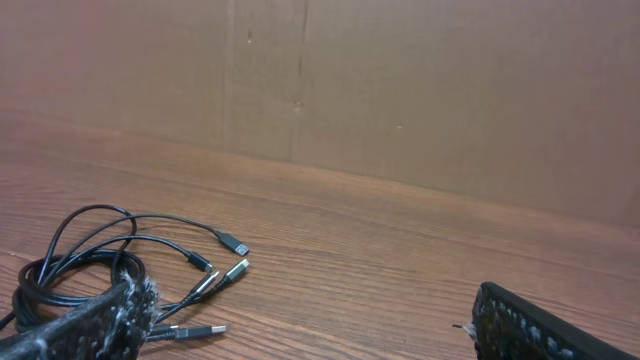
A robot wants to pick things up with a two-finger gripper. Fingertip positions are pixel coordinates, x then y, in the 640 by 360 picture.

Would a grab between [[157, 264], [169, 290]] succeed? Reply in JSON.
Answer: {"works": false, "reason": "misses"}

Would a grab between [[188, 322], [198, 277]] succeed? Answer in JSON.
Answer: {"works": false, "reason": "slips"}

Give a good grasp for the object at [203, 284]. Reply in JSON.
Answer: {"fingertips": [[196, 276], [224, 299]]}

